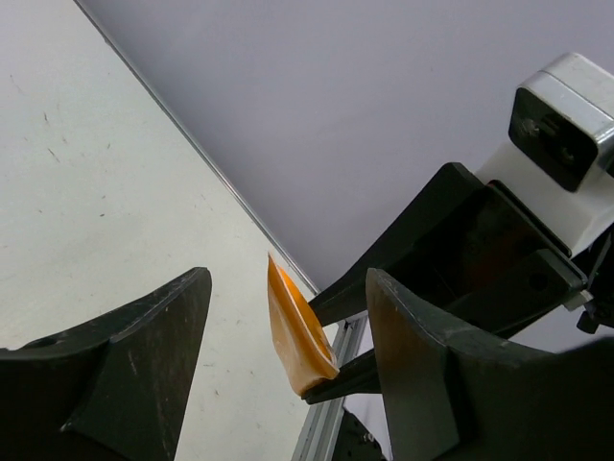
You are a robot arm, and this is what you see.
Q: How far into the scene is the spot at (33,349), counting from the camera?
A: about 2.7 inches
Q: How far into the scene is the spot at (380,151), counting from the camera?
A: about 20.0 inches
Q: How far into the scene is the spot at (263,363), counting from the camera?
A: about 16.0 inches
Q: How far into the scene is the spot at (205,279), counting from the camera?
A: about 5.7 inches
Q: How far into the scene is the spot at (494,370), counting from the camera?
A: about 2.0 inches
